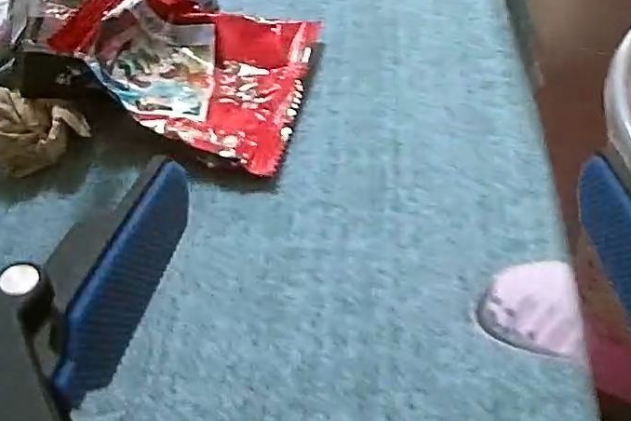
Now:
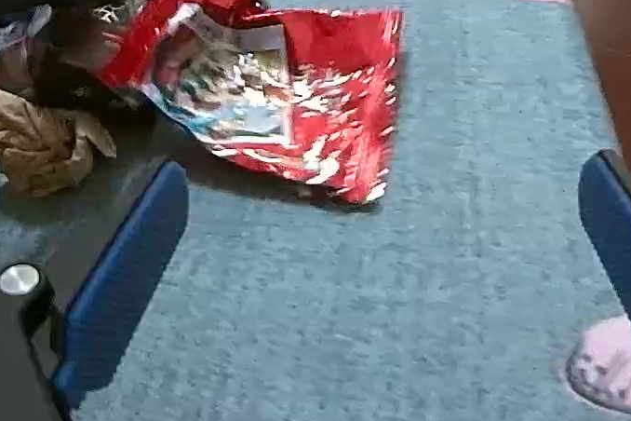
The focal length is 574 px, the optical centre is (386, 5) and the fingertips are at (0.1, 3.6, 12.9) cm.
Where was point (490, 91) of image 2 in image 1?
[415, 69]
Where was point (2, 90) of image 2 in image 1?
out of view
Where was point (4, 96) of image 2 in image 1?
out of view
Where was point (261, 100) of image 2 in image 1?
[186, 84]
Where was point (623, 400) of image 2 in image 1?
[532, 340]
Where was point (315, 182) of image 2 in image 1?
[225, 154]
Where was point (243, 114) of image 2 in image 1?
[168, 93]
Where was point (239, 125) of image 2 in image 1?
[163, 102]
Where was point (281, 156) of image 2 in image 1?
[195, 130]
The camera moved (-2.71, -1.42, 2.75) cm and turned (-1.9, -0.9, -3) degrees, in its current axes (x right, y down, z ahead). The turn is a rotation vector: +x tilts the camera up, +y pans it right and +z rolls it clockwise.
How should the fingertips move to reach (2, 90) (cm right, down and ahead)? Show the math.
In image 1: out of view, so can't triangulate
Estimated depth ≈ 18.5 cm
Right of the camera ≈ -15.0 cm
Down from the camera ≈ 3.3 cm
From the fingertips = (right, down, depth) − fingertips = (-15.0, 3.3, 18.5) − (0.1, 3.6, 12.9) = (-15.1, -0.3, 5.6) cm
Between the fingers? no
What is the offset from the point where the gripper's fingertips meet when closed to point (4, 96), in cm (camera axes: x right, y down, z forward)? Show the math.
In image 1: out of view, so can't triangulate
Estimated depth ≈ 18.2 cm
Right of the camera ≈ -14.6 cm
Down from the camera ≈ 3.5 cm
From the fingertips = (right, down, depth) − fingertips = (-14.6, 3.5, 18.2) − (0.1, 3.6, 12.9) = (-14.7, -0.1, 5.3) cm
Between the fingers? no
